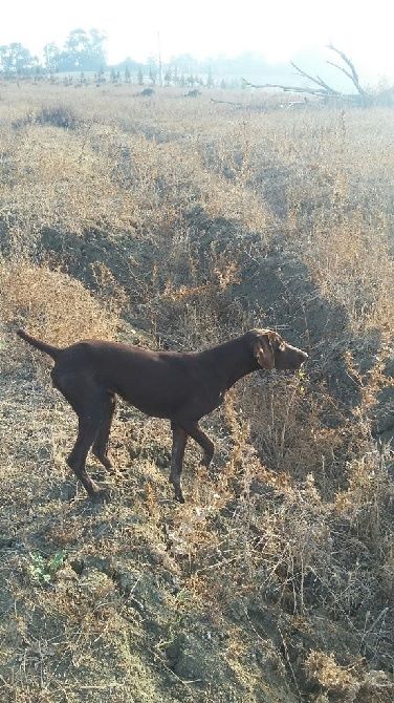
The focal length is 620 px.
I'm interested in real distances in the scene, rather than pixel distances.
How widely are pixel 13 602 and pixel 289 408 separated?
3280mm

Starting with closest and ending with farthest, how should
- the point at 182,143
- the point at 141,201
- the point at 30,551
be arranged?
the point at 30,551
the point at 141,201
the point at 182,143

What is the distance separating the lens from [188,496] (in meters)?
4.35

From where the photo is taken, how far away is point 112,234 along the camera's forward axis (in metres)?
8.83

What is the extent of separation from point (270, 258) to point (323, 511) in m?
4.33

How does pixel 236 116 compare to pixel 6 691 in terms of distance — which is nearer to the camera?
pixel 6 691

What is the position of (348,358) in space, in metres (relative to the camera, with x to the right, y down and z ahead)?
(1.37, 0.06, 5.60)

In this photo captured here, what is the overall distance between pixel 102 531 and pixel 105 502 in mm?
264

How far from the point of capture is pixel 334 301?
7.08m

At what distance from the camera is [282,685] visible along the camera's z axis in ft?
11.1

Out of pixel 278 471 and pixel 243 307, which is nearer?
pixel 278 471

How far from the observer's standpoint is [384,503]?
4.72 meters

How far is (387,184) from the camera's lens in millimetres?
10531

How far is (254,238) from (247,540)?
5285 mm

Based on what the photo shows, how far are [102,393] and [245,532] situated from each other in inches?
51.5

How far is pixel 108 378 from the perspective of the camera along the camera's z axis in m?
4.04

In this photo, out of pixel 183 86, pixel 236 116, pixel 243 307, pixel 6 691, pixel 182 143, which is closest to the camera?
pixel 6 691

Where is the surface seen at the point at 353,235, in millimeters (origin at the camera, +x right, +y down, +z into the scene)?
(2022, -1495, 7965)

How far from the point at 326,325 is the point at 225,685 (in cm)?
445

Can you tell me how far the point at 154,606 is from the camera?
345 centimetres

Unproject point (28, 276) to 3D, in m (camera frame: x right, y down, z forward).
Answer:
(-1.81, -0.81, 6.64)

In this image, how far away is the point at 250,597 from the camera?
3787 mm

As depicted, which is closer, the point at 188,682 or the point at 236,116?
the point at 188,682
